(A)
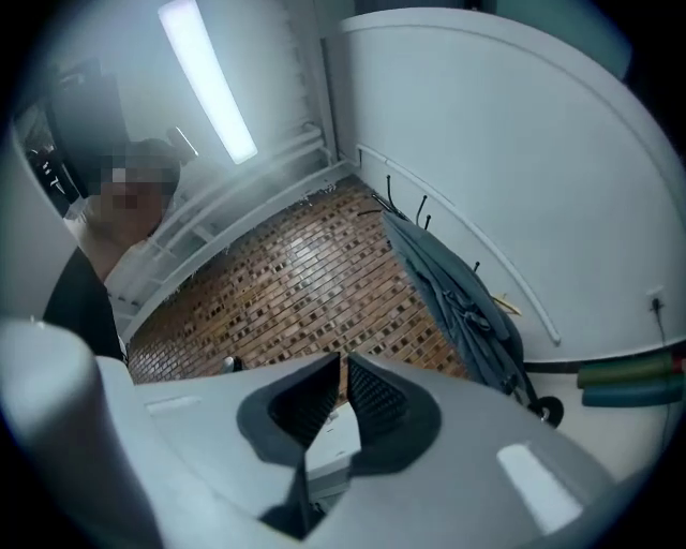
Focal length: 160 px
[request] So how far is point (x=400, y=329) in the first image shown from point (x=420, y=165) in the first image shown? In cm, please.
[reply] 107.8
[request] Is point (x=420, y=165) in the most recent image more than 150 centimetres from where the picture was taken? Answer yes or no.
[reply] no
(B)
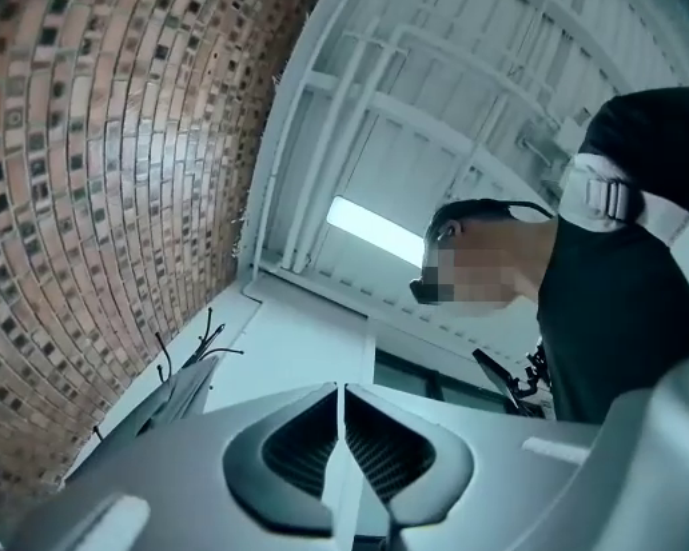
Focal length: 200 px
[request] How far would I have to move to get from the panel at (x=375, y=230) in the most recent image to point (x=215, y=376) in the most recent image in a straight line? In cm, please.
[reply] 134.5
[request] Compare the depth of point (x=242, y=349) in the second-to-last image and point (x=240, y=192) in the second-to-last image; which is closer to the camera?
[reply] point (x=242, y=349) in the second-to-last image
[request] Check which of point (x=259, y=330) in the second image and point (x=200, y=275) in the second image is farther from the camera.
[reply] point (x=259, y=330) in the second image
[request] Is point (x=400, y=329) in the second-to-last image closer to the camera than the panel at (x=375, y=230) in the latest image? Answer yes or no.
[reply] yes
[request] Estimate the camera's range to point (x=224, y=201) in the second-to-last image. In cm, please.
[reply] 115.8
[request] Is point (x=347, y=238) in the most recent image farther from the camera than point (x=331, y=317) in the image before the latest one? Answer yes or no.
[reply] yes
